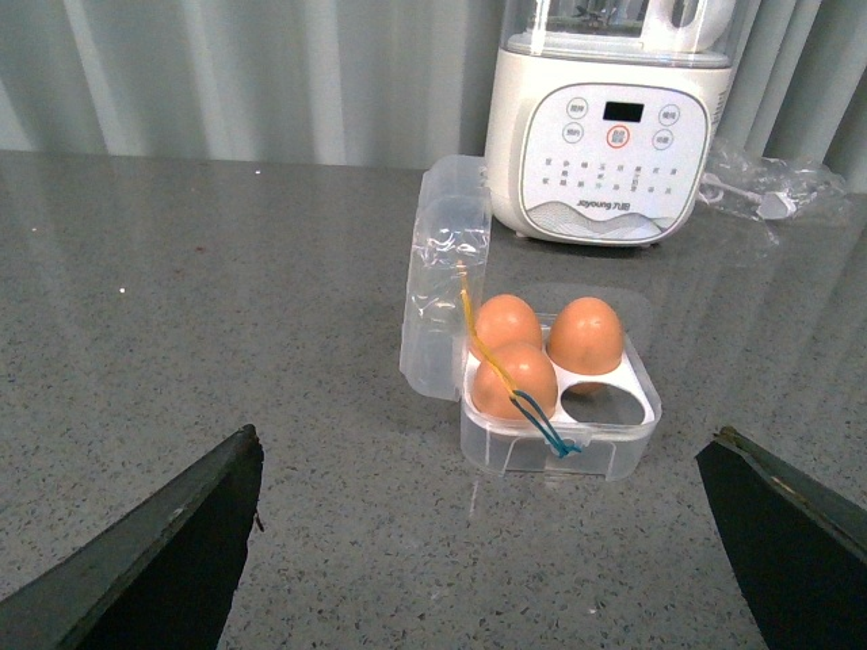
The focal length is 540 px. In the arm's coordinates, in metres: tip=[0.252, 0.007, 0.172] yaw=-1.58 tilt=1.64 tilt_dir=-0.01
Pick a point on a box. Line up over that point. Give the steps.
Box: pixel (554, 454)
Where the gripper would land: below the image
Offset right in the image ≈ 0.055 m
Offset up in the image ≈ 0.133 m
Image right, in the arm's axes = (cos(yaw), sin(yaw)) = (cos(-1.58), sin(-1.58)) = (-0.009, -1.000)
Image up, in the arm's axes = (-sin(yaw), cos(yaw)) = (1.000, -0.009)
Move = offset right × image right + offset up × image up = 0.055 × (-0.009, -1.000) + 0.133 × (1.000, -0.009) = (0.133, -0.056) m
Target = tip + move = (0.252, 0.007) + (0.133, -0.056) = (0.385, -0.049) m
Distance to move = √(0.133² + (-0.056)²) = 0.144 m
Lined up before the move (within 0.02 m)? 0.144 ≥ 0.02, so no
